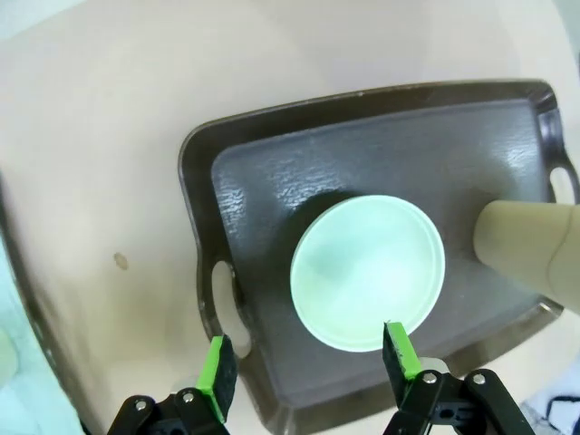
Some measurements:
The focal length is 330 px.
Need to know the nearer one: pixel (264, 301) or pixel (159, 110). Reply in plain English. Pixel (159, 110) is the nearer one.
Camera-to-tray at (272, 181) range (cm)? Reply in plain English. Its depth is about 25.6 cm.
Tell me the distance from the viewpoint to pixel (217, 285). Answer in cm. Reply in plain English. I'd say 25.7 cm.
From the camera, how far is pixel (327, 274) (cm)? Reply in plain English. Pixel (327, 274) sits about 24.8 cm away.
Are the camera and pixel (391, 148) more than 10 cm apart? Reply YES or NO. YES.
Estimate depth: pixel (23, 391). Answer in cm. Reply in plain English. Looks like 21.7 cm.
